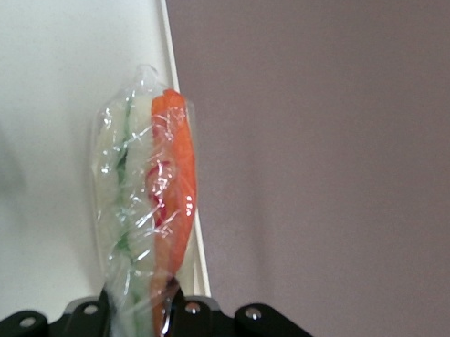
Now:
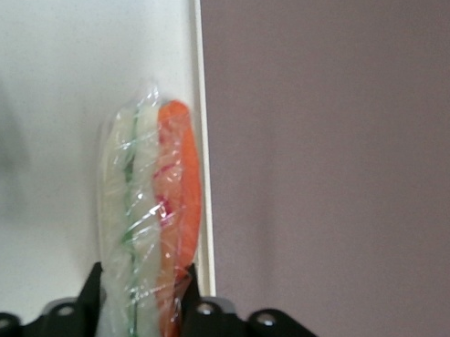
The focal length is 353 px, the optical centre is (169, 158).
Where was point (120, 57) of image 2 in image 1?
[101, 80]
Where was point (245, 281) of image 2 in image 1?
[239, 277]
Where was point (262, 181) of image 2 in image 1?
[245, 181]
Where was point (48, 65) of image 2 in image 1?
[35, 93]
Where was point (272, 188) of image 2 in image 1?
[255, 186]
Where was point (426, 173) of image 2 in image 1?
[401, 157]
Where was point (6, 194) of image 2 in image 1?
[7, 216]
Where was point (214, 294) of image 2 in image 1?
[209, 291]
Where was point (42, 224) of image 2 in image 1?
[42, 241]
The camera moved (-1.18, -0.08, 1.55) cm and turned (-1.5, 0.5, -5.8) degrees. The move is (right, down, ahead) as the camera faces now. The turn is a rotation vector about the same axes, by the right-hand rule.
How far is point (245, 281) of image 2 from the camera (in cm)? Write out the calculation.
Match in image 1: (239, 277)
Lens distortion: small
With the camera's turn undone = (239, 277) rotated by (1.5, -0.5, 5.8) degrees = (223, 273)
Shift in x = 223 - 245 = -22 px
Pixels from centre = 223 - 169 = 54 px
Depth = (focal length * move right - pixels from centre * move ahead) / shift = (353 * (-1.18) - 54 * 1.55) / (-22) = (-416.54 - 83.7) / (-22) = -500.24 / (-22) = 22.7 cm
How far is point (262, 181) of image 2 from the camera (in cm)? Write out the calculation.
Match in image 1: (245, 181)
Lens distortion: small
With the camera's turn undone = (245, 181) rotated by (1.5, -0.5, 5.8) degrees = (239, 179)
Shift in x = 239 - 262 = -23 px
Pixels from centre = 239 - 169 = 70 px
Depth = (focal length * move right - pixels from centre * move ahead) / shift = (353 * (-1.18) - 70 * 1.55) / (-23) = (-416.54 - 108.5) / (-23) = -525.04 / (-23) = 22.8 cm
